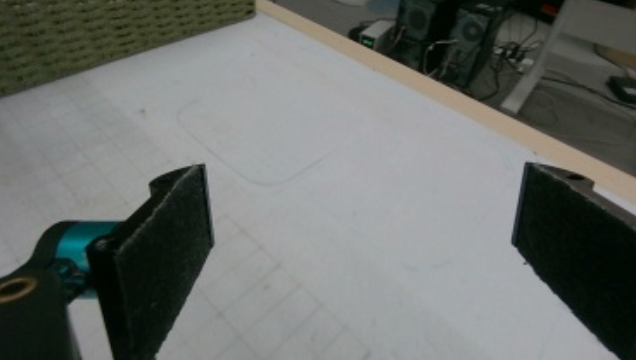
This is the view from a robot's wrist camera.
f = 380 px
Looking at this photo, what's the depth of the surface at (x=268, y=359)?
21 centimetres
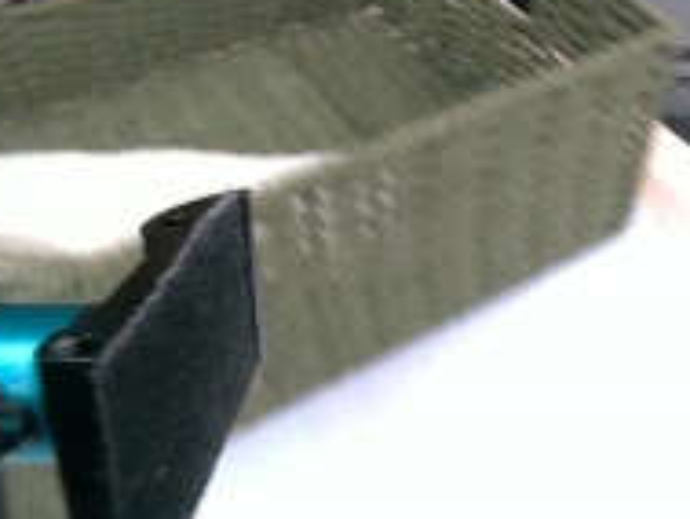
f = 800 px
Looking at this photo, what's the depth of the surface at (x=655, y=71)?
31 centimetres
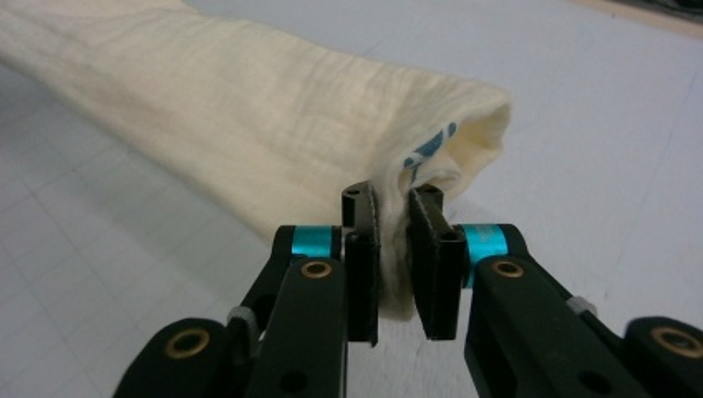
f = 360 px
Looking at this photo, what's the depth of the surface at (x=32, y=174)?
22 centimetres
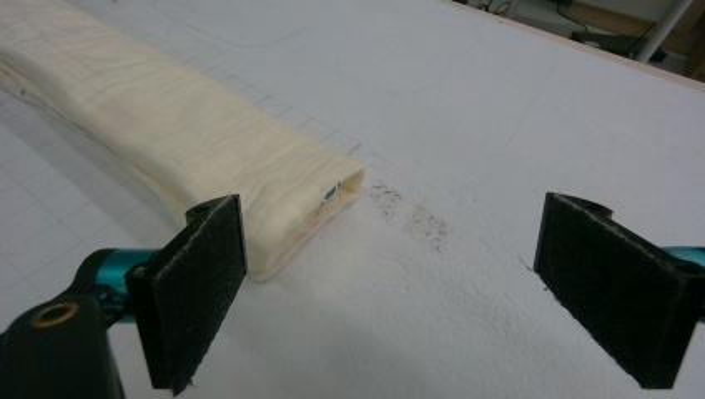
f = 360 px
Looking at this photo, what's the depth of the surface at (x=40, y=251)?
16 centimetres
